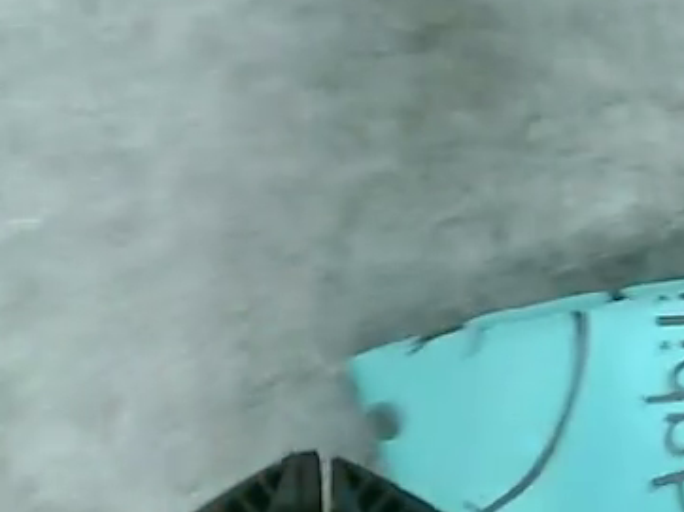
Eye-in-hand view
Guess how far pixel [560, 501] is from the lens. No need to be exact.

about 210mm

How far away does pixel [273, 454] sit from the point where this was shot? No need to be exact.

about 228mm

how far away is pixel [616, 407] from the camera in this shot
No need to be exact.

about 211mm

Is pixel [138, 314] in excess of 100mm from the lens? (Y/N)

Y

